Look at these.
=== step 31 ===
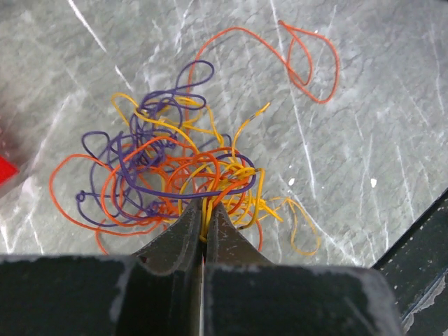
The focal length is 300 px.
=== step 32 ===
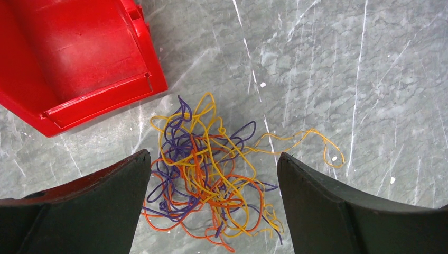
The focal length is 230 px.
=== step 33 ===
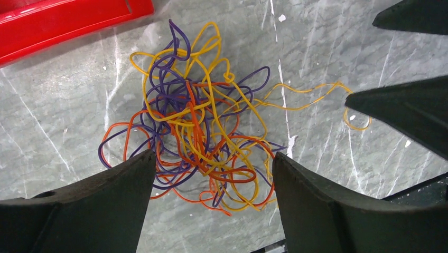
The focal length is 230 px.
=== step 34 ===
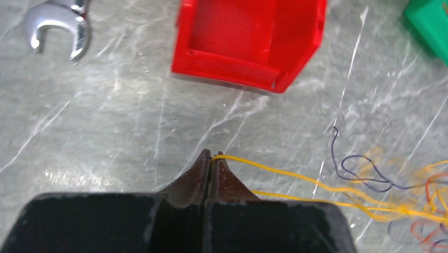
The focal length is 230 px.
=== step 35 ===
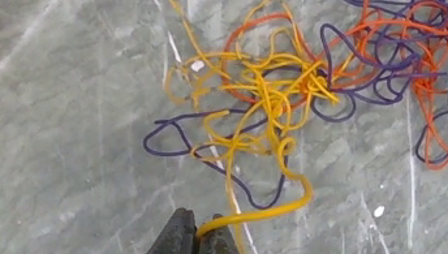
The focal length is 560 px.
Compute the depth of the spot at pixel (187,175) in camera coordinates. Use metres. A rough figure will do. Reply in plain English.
It's 0.30 metres away.
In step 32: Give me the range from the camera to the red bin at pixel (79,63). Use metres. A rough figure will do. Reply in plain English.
Roughly 0.24 metres from the viewpoint.
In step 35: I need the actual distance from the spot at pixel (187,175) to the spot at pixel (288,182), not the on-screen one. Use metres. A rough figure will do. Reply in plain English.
About 0.06 metres.
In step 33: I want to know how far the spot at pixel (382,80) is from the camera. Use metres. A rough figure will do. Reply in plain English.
Somewhere near 0.26 metres.
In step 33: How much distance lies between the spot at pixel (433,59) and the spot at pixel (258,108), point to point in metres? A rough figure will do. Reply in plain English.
Estimated: 0.24 metres.
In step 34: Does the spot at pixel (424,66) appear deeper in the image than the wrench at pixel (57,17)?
Yes
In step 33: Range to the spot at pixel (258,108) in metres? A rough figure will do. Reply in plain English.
Approximately 0.23 metres.
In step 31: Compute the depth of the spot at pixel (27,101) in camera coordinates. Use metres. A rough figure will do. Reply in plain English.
Looks like 0.24 metres.
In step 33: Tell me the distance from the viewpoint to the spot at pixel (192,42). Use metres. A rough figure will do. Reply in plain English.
0.20 metres, roughly.
